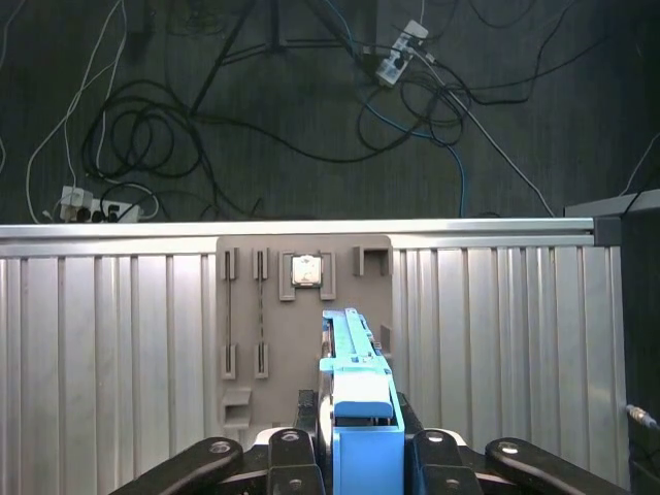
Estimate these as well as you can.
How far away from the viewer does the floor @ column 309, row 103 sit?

~1.32 m.

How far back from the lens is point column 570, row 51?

~1.41 m.

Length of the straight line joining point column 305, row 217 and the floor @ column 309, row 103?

~0.37 m.

